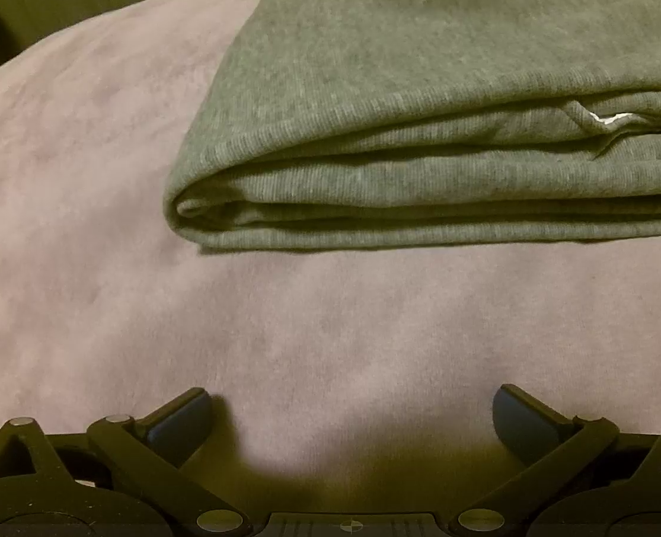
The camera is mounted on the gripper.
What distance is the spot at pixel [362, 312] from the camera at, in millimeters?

Approximately 160 mm.

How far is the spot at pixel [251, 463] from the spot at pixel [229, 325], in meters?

roughly 0.054 m

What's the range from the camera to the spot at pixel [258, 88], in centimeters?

The spot at pixel [258, 88] sits about 17.2 cm away.

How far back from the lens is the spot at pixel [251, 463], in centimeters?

I'd say 13.6 cm.

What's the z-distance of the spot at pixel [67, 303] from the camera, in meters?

That's 0.187 m.

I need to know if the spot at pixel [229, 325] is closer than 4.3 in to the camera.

No

